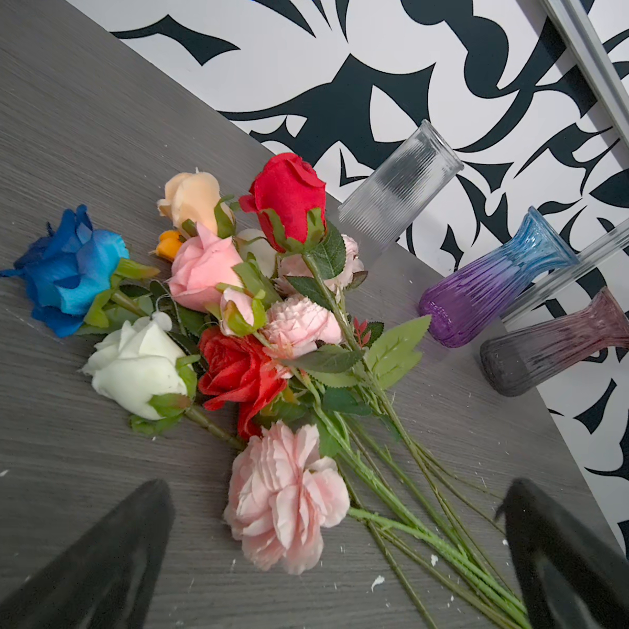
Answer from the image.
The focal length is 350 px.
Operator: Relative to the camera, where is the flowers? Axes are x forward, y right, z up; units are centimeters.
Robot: (23.0, -5.4, -2.7)
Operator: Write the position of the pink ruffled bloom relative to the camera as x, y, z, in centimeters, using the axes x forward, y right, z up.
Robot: (20.0, -2.7, -10.6)
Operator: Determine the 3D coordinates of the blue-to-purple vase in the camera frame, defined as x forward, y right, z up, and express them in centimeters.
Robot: (53.6, 23.3, 1.7)
